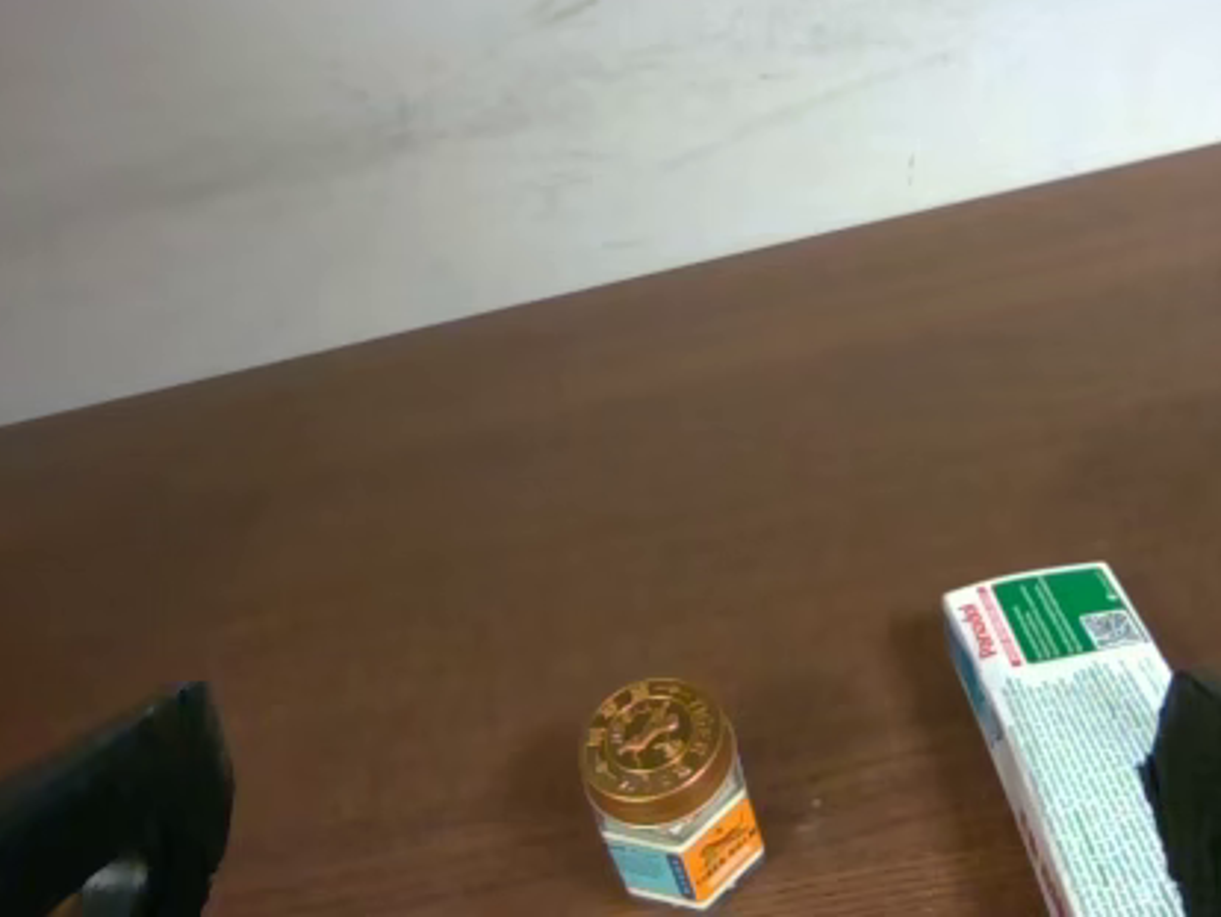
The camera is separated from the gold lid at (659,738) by 24 centimeters.
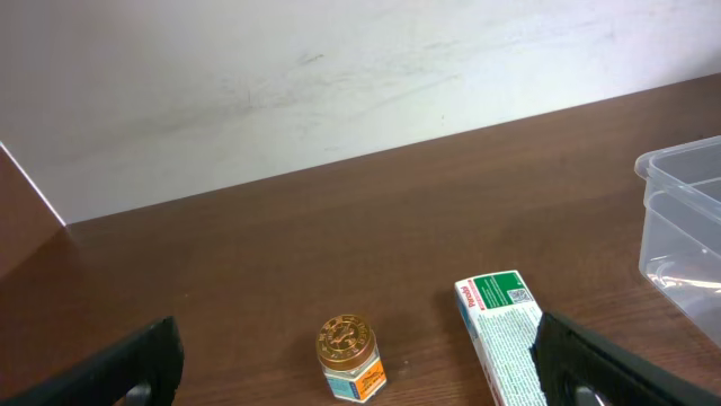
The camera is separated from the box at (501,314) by 26 centimeters.
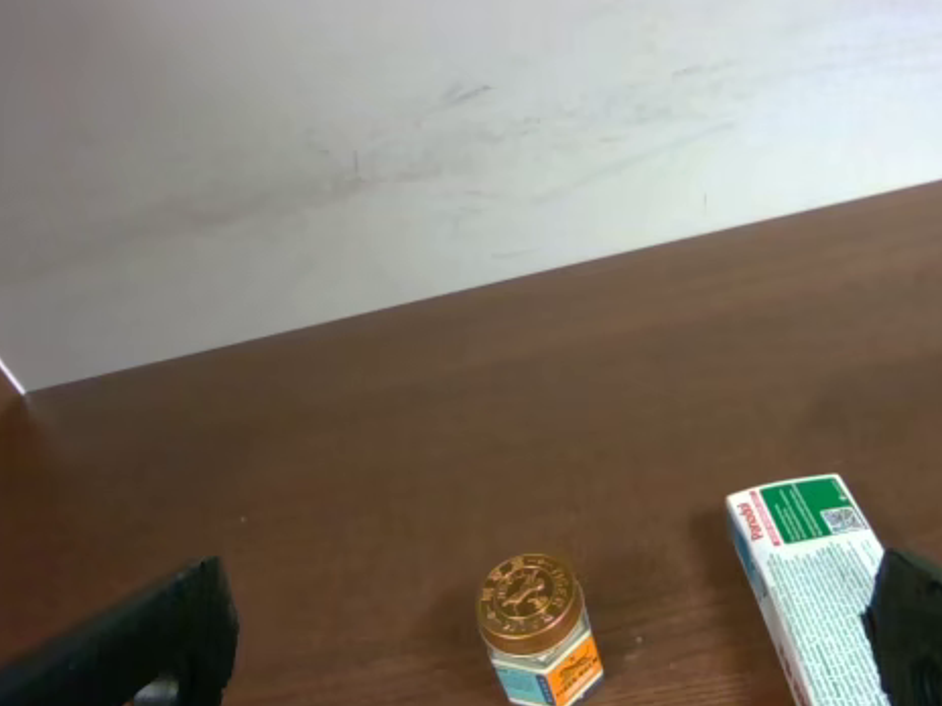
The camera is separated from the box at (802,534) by 27 centimeters.
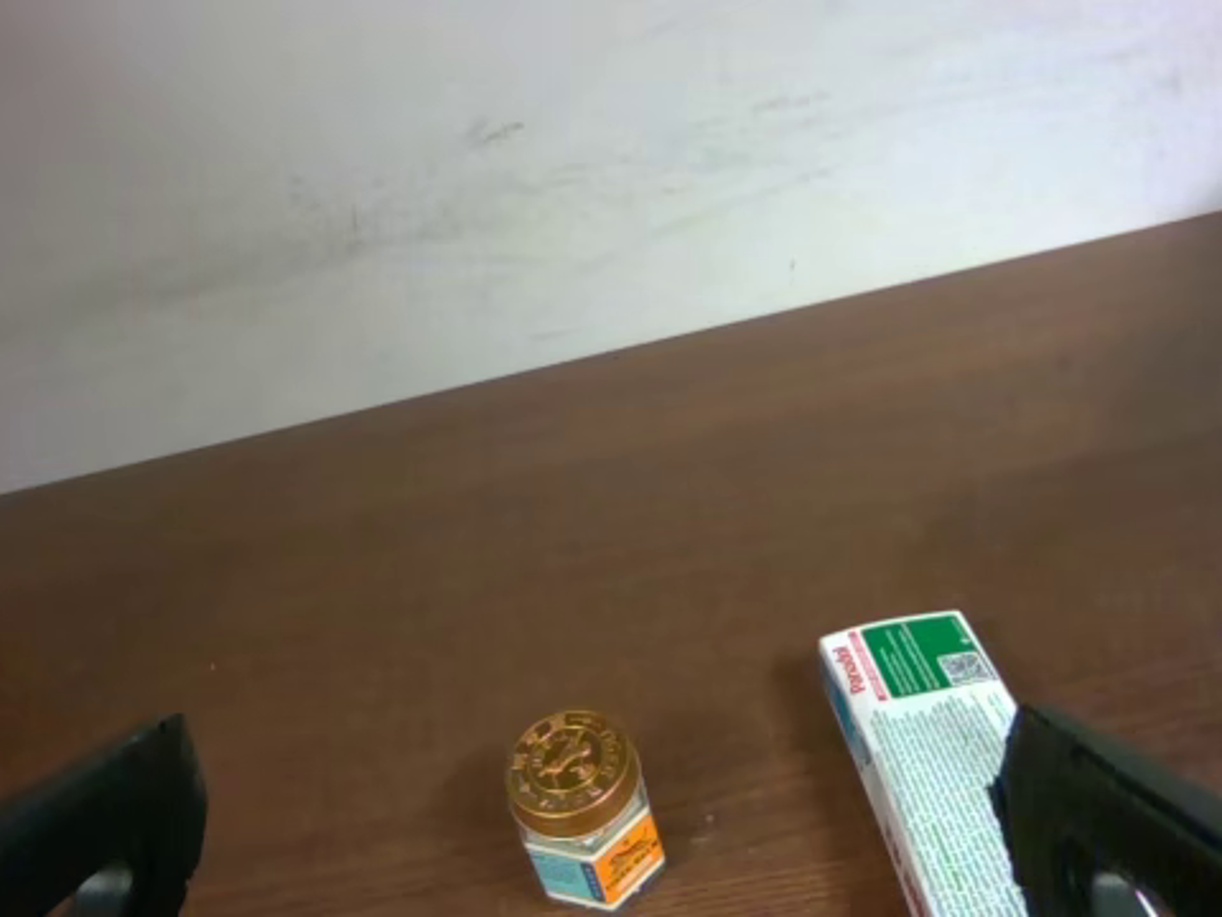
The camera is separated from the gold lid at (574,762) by 24 centimeters.
